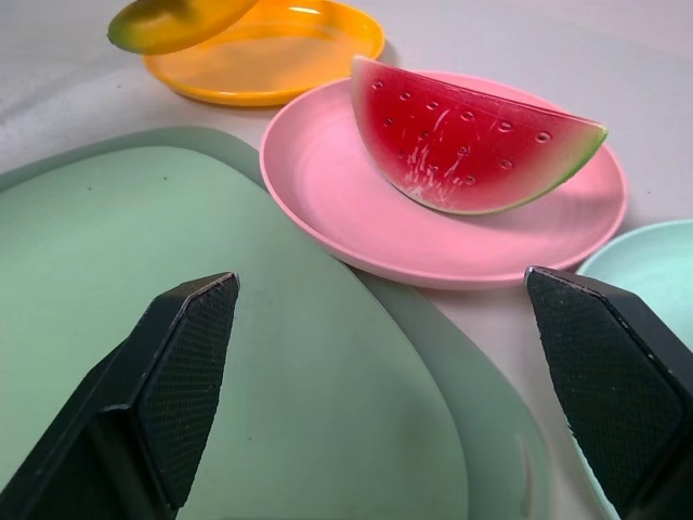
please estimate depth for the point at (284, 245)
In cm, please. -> The camera is 22.8 cm from the point at (284, 245).
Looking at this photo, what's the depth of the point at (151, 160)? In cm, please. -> About 27.6 cm.
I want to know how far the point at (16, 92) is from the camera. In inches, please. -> Roughly 13.8 in.
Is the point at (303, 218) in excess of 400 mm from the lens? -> No.
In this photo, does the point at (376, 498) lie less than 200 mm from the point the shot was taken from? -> Yes.
